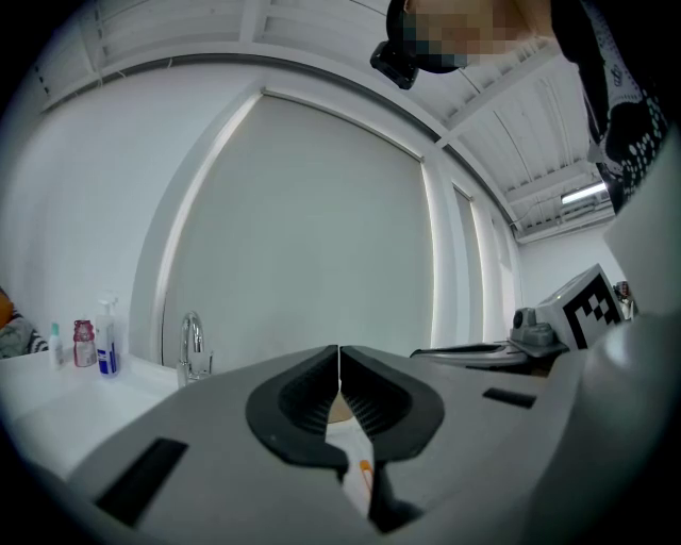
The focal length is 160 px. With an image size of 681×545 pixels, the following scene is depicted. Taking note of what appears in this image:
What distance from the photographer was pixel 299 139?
85.8 cm

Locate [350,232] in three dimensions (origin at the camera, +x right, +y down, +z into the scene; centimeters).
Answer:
(6.0, -21.0, 87.6)

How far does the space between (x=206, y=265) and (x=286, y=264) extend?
0.350 m

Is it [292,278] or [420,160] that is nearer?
[292,278]

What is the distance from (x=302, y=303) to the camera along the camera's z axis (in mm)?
707

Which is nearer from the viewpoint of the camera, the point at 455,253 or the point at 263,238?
the point at 263,238

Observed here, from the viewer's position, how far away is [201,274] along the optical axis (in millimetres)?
550

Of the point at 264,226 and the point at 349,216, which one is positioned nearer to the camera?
the point at 264,226

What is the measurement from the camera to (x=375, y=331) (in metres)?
0.830

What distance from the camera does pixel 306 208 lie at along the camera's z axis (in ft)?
2.614

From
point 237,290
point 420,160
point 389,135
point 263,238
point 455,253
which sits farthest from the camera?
point 420,160

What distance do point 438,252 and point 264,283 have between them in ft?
4.081

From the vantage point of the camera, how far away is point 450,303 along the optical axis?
1004mm

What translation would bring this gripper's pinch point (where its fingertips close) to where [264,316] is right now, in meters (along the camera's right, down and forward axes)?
(-0.327, 0.143, 0.521)

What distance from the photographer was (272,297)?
0.660 meters

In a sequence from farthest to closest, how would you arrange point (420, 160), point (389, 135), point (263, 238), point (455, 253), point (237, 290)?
1. point (420, 160)
2. point (389, 135)
3. point (455, 253)
4. point (263, 238)
5. point (237, 290)

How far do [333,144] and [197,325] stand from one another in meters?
1.255

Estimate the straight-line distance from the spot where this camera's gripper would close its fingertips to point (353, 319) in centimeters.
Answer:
71.3

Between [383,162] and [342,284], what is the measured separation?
3.498 feet

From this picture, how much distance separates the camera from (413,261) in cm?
104.8

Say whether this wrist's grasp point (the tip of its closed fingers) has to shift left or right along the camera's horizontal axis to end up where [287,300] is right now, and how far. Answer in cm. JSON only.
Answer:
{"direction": "left", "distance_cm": 23.7}

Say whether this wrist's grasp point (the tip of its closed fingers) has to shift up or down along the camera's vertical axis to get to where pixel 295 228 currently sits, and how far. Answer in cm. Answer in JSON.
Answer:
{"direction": "up", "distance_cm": 25.9}

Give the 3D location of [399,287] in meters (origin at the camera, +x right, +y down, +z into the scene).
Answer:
(0.368, 0.108, 0.952)

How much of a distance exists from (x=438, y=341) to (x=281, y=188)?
140.9cm

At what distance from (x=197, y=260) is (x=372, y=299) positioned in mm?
867

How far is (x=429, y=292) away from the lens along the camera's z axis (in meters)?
1.068

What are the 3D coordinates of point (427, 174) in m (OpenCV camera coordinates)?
(0.879, -0.972, 1.361)
